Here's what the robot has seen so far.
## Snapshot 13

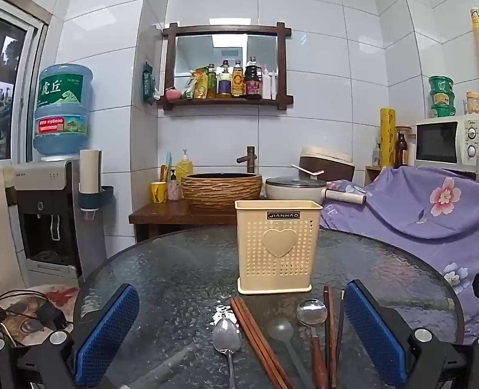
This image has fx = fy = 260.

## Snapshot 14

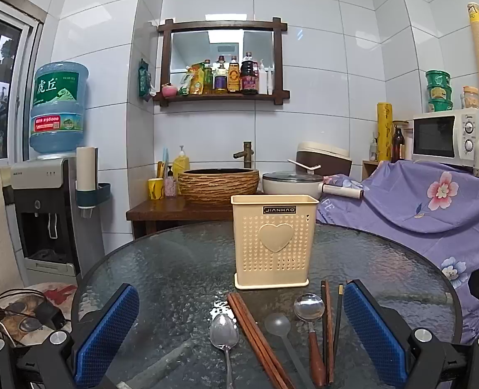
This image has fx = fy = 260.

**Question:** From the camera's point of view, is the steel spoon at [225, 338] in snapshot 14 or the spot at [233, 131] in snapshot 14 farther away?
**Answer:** spot at [233, 131] in snapshot 14

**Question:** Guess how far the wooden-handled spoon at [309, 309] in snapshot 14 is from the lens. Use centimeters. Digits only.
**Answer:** 33.1

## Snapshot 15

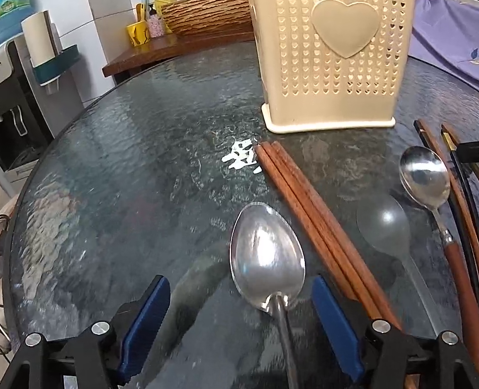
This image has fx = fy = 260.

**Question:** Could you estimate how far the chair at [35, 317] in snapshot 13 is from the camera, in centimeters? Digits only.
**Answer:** 39.0

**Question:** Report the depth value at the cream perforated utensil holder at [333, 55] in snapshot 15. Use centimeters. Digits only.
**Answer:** 17.0

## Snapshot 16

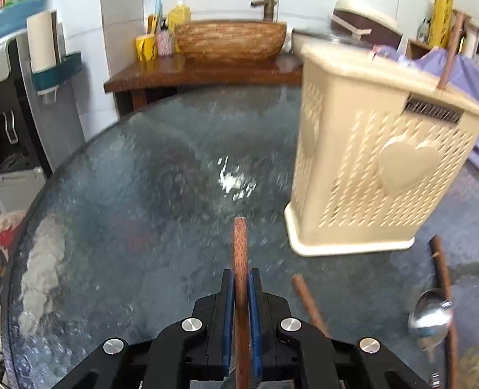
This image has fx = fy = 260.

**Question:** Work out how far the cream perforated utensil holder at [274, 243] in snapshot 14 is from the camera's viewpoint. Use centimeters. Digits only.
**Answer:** 41.3

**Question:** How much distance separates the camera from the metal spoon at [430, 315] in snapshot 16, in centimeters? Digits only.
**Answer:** 14.0

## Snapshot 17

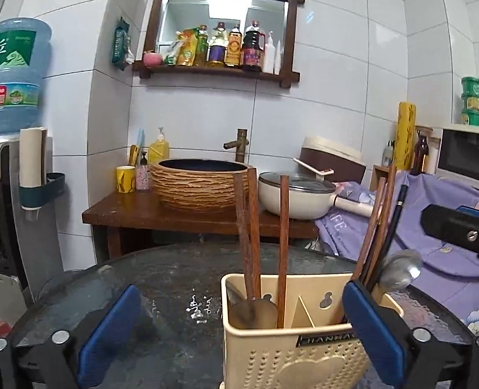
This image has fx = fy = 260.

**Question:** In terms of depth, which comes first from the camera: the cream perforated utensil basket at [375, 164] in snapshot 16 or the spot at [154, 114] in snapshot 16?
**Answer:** cream perforated utensil basket at [375, 164] in snapshot 16

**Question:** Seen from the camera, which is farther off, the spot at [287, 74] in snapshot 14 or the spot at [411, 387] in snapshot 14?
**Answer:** spot at [287, 74] in snapshot 14

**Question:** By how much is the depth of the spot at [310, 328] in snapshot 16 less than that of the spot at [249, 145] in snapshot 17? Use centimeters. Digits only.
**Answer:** 113.0

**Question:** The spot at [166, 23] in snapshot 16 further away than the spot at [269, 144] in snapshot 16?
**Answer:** Yes

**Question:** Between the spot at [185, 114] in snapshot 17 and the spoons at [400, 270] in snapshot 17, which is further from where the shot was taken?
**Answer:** spot at [185, 114] in snapshot 17

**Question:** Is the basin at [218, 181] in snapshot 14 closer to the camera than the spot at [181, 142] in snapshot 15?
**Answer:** No

